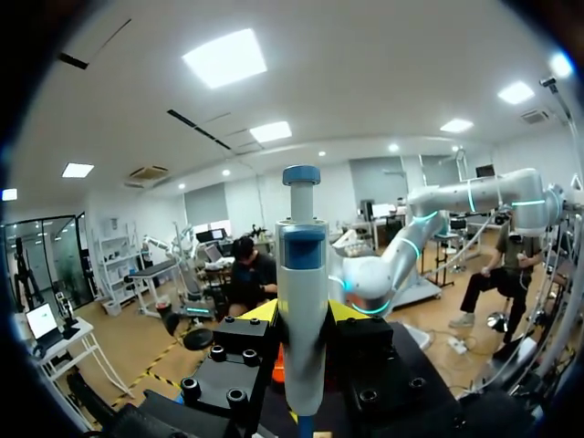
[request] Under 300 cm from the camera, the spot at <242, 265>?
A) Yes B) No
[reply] A) Yes
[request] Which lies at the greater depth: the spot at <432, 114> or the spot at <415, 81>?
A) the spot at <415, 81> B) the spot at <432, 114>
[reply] B) the spot at <432, 114>
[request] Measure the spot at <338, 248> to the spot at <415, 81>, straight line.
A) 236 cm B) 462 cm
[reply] A) 236 cm
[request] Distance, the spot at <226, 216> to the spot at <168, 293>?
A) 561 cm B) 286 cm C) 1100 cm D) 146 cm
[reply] B) 286 cm
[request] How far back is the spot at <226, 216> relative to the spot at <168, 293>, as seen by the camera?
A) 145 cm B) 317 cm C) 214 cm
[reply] C) 214 cm
